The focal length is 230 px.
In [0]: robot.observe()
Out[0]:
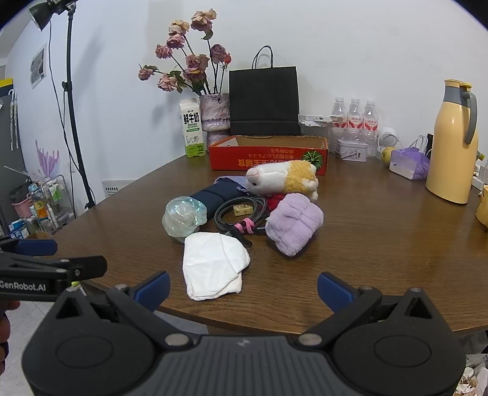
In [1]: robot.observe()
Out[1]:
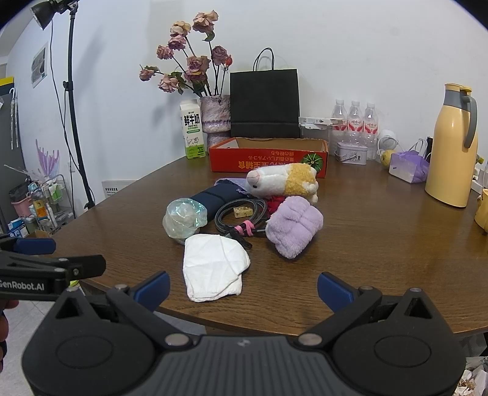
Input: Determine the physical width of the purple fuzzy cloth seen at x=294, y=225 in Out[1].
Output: Looks like 5.5 cm.
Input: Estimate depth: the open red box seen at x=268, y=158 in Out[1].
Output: Its depth is about 58.3 cm.
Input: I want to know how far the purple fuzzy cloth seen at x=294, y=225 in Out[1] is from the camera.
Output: Its depth is about 26.9 cm.
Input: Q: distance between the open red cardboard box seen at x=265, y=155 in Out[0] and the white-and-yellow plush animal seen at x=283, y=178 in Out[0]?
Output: Close to 25.7 cm.
